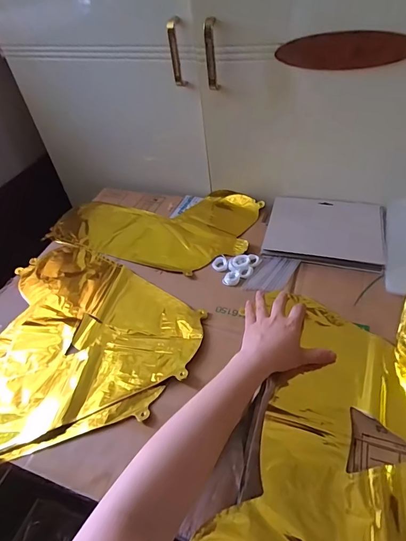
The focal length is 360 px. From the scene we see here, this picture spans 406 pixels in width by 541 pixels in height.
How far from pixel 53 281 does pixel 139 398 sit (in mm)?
296

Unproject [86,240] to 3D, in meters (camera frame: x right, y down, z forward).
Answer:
(-0.236, -0.060, 0.723)

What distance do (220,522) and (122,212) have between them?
23.45 inches

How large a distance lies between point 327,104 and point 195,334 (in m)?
0.462

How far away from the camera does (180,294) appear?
582mm

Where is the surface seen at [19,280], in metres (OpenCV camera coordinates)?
(-0.335, 0.018, 0.653)

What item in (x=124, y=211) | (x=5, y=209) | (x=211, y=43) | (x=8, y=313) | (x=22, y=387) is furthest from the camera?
(x=5, y=209)

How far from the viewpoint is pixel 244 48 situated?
0.580 metres

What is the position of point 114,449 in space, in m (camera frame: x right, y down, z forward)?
(-0.105, 0.214, 0.426)

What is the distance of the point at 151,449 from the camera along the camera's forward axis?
339mm

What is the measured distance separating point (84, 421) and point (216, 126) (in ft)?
1.840

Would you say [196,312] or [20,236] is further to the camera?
[20,236]

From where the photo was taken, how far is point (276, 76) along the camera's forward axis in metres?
0.615

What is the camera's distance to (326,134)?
656 mm

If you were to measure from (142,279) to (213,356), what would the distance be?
195 mm

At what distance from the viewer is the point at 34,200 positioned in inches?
41.63

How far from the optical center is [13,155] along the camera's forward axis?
3.322 feet

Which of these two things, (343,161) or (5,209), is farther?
(5,209)

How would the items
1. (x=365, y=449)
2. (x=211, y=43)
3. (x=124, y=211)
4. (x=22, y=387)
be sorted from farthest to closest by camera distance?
(x=124, y=211) > (x=211, y=43) > (x=22, y=387) > (x=365, y=449)

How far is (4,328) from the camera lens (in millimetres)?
578

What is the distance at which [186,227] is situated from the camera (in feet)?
2.338

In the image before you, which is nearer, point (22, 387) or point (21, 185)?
point (22, 387)

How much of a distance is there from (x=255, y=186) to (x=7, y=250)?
72.6 cm
